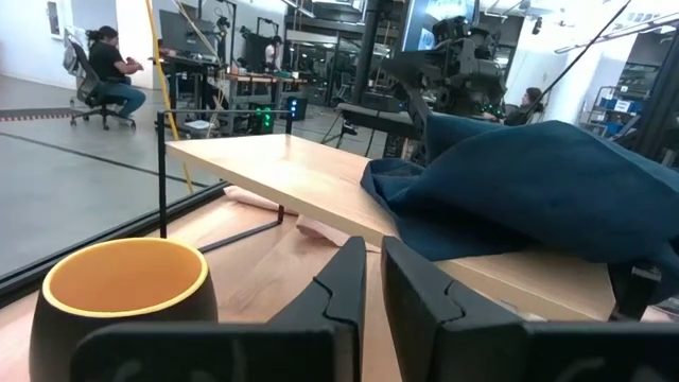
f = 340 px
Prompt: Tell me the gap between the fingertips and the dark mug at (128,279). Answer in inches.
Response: 8.3 inches, roughly.

